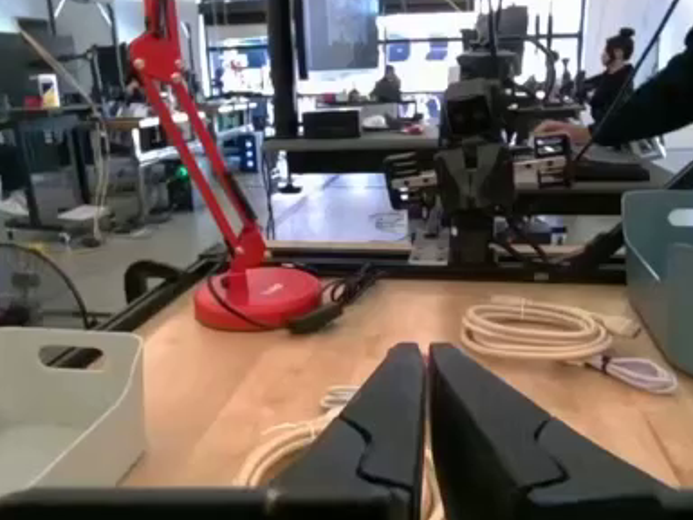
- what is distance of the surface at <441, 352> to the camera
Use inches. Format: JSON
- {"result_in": 4.0}
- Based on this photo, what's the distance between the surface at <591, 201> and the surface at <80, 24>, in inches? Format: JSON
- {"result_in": 175.5}
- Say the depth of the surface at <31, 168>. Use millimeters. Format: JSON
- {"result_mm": 4098}
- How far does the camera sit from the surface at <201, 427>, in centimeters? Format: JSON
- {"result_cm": 45.6}
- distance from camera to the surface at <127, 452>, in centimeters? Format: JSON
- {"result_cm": 39.7}
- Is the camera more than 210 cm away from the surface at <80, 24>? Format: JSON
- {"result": true}
